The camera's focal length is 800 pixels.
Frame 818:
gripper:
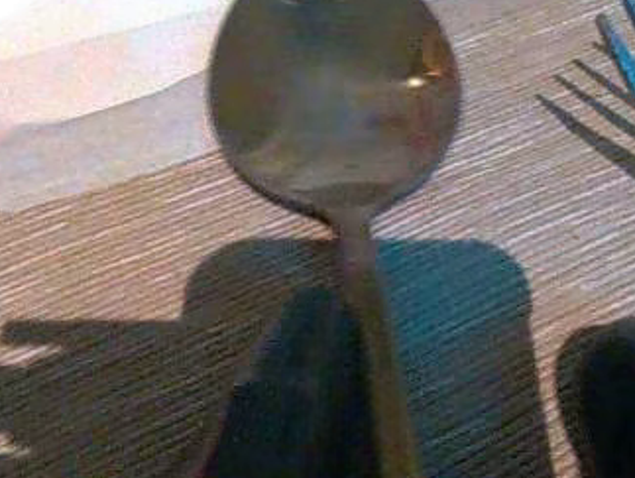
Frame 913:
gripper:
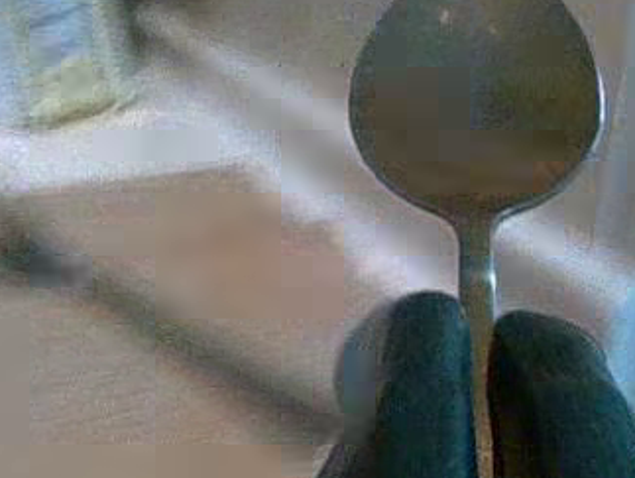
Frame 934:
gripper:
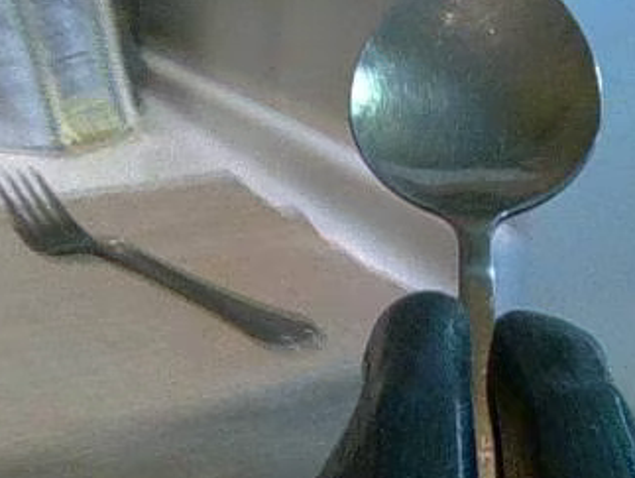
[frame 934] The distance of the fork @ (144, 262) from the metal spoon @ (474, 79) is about 22.1 cm.
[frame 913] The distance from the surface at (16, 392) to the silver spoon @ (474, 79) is 14.5 cm.
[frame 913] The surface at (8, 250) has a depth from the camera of 28.7 cm.
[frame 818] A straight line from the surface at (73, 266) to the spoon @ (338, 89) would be 5.0 cm long.
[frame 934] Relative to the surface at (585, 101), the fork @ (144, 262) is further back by 20.1 cm.
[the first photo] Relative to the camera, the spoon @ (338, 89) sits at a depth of 13.1 cm.
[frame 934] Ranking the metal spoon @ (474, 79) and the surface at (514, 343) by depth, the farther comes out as the metal spoon @ (474, 79).
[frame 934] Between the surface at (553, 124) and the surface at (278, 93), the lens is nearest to the surface at (553, 124).
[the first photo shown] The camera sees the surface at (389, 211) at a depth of 12.3 cm.
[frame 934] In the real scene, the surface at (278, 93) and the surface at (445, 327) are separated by 39.5 cm, point to point.
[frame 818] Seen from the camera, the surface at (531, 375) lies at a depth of 10.3 cm.
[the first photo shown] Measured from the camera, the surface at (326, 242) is 12.1 cm away.
